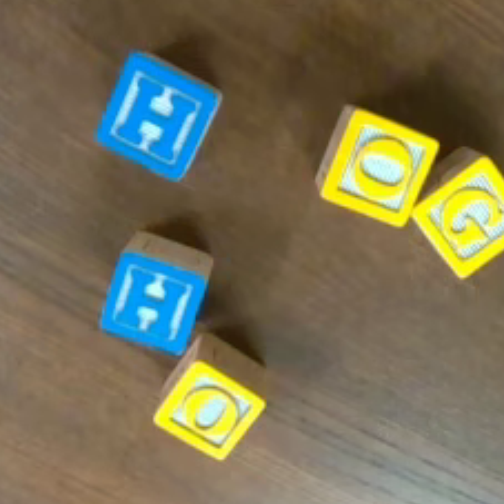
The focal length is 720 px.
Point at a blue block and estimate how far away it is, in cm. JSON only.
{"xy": [156, 289], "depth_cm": 24.4}
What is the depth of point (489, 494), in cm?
31.4
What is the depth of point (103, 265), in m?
0.272
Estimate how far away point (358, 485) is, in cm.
31.0
